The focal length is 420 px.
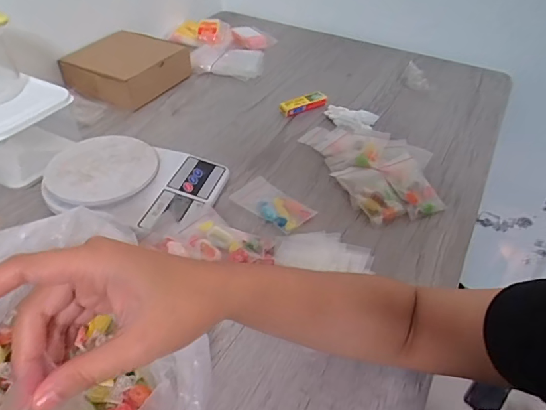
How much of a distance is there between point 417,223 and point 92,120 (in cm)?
50.4

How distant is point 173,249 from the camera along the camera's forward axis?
0.43 m

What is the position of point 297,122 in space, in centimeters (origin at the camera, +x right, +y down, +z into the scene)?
(4.0, -13.3, 68.3)

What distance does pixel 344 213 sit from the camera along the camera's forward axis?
0.52 m

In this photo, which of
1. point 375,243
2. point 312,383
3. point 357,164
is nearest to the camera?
point 312,383

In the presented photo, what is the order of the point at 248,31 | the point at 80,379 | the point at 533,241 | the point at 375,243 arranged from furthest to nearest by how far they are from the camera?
1. the point at 533,241
2. the point at 248,31
3. the point at 375,243
4. the point at 80,379

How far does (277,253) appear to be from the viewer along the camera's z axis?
468 millimetres

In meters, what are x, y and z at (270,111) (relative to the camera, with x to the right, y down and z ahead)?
(-0.005, -0.155, 0.700)

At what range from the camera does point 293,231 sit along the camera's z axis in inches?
19.42

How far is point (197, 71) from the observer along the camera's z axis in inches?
31.21

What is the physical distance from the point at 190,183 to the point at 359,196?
0.21m

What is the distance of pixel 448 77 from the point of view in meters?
0.77

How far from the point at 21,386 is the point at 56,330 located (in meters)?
0.03

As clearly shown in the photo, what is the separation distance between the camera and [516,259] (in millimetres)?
1123

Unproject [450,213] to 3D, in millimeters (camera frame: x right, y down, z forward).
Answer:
(221, 10, 527)

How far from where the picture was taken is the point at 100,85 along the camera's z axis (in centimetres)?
70.8

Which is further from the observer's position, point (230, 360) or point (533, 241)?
point (533, 241)

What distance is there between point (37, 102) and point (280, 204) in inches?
13.13

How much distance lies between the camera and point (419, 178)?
0.55m

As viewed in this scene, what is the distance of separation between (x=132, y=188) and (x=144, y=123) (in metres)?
0.20

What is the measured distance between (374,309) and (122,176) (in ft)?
1.16

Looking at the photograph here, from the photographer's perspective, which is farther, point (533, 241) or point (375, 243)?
point (533, 241)

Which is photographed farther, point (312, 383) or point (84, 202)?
point (84, 202)
